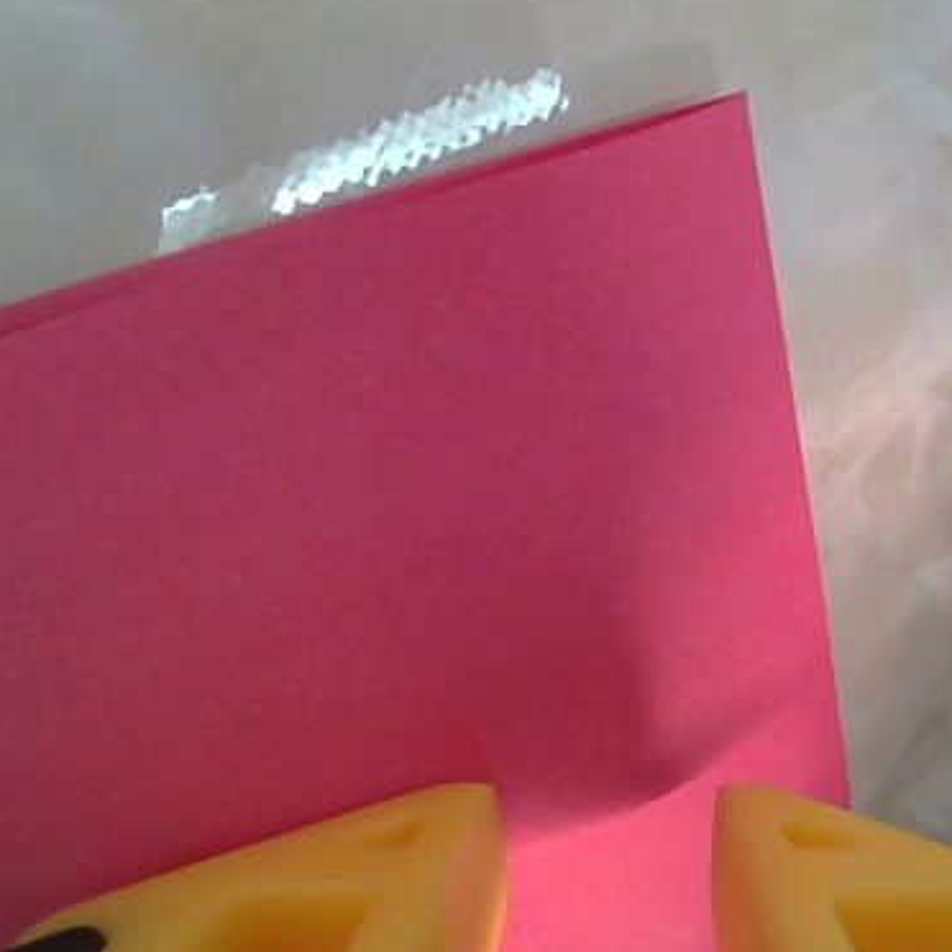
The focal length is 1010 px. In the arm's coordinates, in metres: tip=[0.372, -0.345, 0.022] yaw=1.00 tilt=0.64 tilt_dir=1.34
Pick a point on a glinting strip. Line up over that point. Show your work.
Glinting strip: pixel (374, 144)
Where the gripper would land: (578, 809)
Offset right in the picture ≈ -0.017 m
Offset up in the picture ≈ 0.060 m
Picture right, in the arm's axes = (cos(yaw), sin(yaw)) = (cos(1.00), sin(1.00)) = (0.540, 0.841)
Picture up, in the arm's axes = (-sin(yaw), cos(yaw)) = (-0.841, 0.540)
Move = offset right · picture right + offset up · picture up = -0.017 · (0.540, 0.841) + 0.060 · (-0.841, 0.540) = (-0.060, 0.018) m
Goal = tip + move = (0.372, -0.345) + (-0.060, 0.018) = (0.312, -0.327) m
Distance to move = √((-0.060)² + 0.018²) = 0.063 m
Lined up before moving (within 0.02 m)? 0.063 ≥ 0.02, so no
